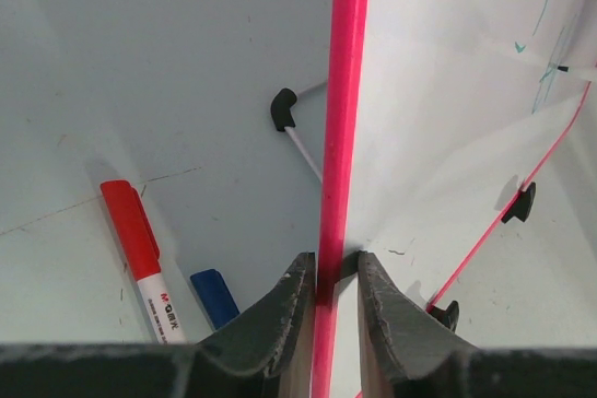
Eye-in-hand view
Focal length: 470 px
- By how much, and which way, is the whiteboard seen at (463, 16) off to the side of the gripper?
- 1.5 inches to the right.
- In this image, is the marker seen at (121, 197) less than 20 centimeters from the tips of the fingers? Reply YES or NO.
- YES
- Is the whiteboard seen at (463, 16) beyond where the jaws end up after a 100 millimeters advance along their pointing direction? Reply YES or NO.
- NO
